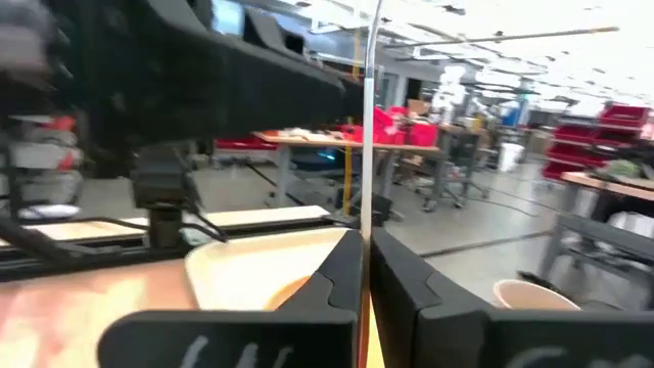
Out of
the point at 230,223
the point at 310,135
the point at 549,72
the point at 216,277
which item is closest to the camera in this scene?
the point at 216,277

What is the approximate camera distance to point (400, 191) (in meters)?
3.903

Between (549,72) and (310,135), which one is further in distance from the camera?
(549,72)

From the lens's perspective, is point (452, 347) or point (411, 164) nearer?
point (452, 347)

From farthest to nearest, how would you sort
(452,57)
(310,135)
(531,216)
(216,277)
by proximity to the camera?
(452,57) > (531,216) > (310,135) > (216,277)

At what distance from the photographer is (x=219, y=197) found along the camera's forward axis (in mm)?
2979

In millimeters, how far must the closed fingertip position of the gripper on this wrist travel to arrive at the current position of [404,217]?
3073

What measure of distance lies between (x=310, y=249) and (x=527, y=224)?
345.3 centimetres

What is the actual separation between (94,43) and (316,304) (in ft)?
0.326

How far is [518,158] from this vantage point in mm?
4684

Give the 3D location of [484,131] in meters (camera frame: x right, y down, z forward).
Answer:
(1.602, -0.559, 3.351)

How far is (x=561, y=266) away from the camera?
8.076 feet

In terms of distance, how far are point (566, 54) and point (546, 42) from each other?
0.373m

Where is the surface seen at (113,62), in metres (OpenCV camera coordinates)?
(-0.066, -0.038, 0.100)

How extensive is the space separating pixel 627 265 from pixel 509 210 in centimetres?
152.5

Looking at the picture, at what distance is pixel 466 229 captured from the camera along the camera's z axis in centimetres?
296.9

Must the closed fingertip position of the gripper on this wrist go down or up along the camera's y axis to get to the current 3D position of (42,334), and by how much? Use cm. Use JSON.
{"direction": "down", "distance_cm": 13.4}

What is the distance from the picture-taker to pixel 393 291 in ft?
0.230

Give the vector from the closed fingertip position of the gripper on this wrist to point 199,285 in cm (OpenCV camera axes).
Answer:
(-17.4, 10.8, 30.9)

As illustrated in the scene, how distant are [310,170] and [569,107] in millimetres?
3805

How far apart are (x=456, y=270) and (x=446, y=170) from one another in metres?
1.320

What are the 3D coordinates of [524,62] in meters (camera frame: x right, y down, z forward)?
(2.831, -1.773, 4.697)

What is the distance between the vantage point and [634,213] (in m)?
2.032

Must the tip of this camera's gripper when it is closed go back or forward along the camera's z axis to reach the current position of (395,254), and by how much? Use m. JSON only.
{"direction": "back", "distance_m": 0.026}

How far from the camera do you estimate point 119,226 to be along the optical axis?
0.567 m

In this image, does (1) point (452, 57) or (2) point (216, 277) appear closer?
(2) point (216, 277)

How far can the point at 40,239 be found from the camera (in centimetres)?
41.9
